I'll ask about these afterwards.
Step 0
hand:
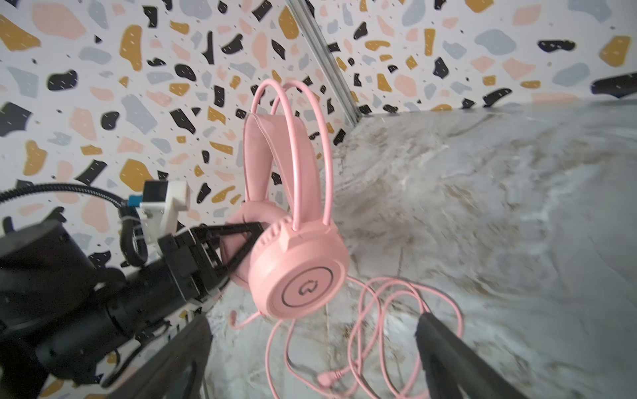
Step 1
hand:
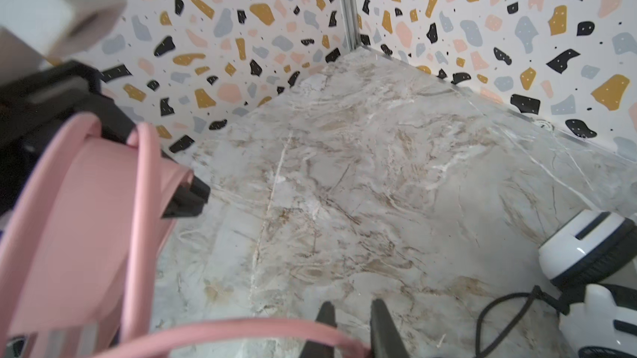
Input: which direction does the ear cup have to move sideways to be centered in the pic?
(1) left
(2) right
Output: (1) left
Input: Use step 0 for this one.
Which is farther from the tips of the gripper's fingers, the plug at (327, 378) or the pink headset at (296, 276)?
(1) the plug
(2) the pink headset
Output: (1) the plug
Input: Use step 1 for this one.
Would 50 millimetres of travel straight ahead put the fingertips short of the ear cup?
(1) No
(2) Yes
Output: (2) Yes
